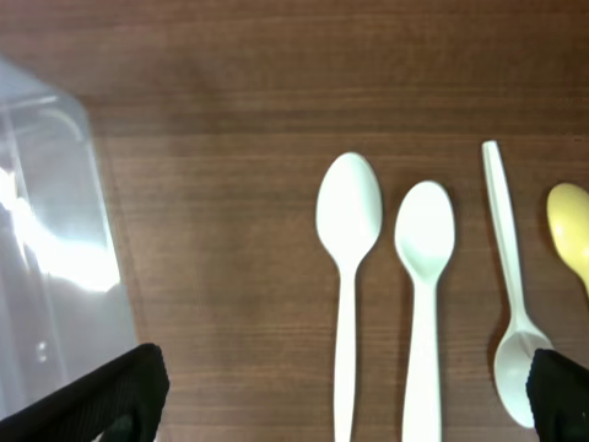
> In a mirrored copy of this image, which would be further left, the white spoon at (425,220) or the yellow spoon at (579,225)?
the yellow spoon
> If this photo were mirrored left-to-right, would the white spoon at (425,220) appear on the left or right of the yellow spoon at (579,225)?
right
